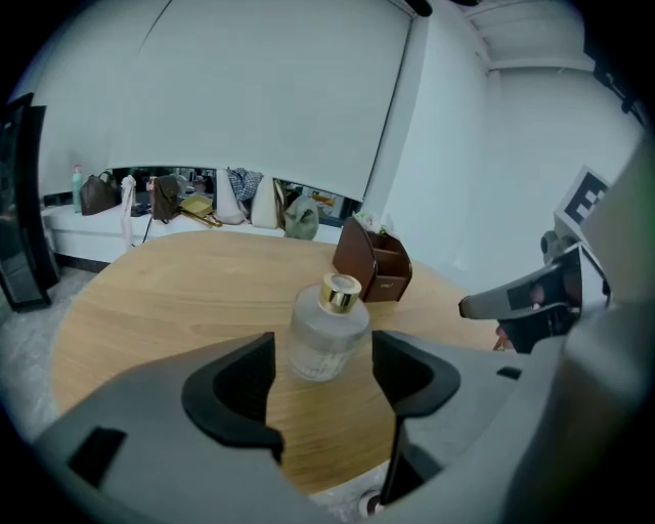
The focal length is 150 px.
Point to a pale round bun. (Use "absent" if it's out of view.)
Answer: absent
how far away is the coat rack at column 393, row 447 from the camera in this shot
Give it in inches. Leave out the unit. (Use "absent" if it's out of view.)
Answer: absent
If I'm looking through this camera, how far away is pixel column 238, row 257 in inches? Leave out the unit.
Answer: 11.6
Between the small container at column 329, row 333 and pixel column 335, row 146, what's closest to the camera? (Use "absent" if it's out of view.)
Answer: small container at column 329, row 333
Which of the two, pixel column 338, row 317 or pixel column 271, row 317, is further from the camera?
Answer: pixel column 271, row 317
